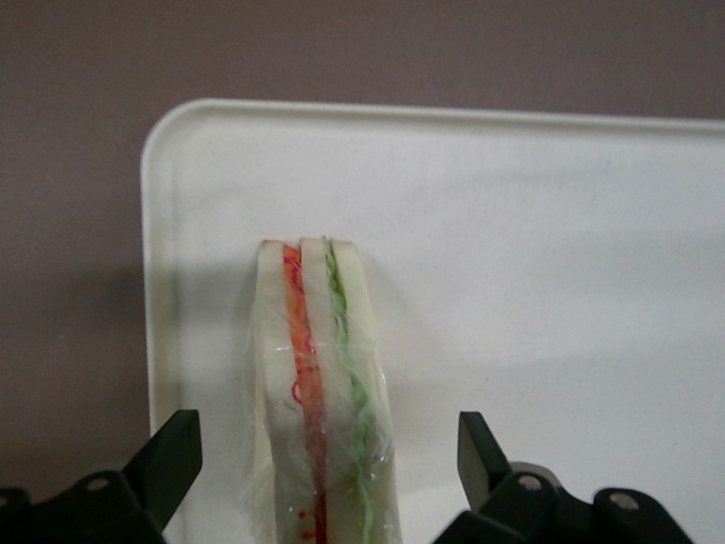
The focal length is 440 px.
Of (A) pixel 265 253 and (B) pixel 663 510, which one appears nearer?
(B) pixel 663 510

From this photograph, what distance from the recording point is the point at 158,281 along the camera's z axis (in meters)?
0.217

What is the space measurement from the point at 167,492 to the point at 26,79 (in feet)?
0.673

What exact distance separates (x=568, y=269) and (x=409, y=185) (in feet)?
0.314

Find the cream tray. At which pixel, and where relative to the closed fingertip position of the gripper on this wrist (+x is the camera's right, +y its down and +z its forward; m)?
(544, 261), offset (0.106, -0.061, 0.067)

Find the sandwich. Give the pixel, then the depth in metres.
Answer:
(323, 387), 0.151 metres

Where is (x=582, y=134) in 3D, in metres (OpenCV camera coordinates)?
(0.111, -0.074, 0.224)

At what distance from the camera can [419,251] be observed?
0.226 meters

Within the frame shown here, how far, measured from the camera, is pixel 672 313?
0.785ft

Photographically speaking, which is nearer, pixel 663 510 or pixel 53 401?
pixel 663 510

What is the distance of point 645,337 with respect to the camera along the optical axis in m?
0.240

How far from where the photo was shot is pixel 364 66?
0.707 ft

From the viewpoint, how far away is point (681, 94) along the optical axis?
0.739 ft

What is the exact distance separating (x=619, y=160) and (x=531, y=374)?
0.398 feet

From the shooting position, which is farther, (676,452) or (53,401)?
(676,452)

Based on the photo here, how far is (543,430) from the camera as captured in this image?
24.3cm

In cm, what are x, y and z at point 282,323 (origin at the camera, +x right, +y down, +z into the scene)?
(-3.2, 1.8, 17.1)

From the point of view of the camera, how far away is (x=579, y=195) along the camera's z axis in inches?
8.97

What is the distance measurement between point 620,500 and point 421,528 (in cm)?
17.6
